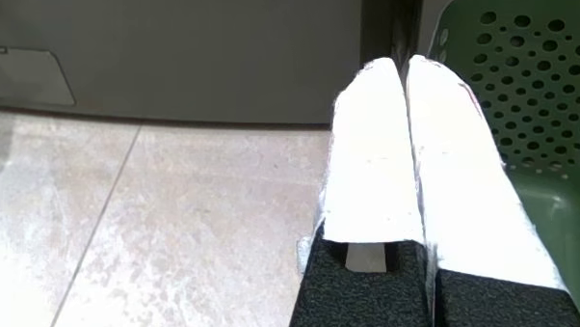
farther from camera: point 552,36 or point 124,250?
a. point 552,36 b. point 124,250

b

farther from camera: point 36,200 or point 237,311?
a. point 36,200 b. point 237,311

a

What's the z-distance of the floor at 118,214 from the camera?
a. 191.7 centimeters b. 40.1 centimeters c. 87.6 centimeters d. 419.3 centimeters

c

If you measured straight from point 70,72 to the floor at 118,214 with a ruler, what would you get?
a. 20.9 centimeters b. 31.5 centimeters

a

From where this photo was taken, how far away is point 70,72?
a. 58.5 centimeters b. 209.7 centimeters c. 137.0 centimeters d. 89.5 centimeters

d

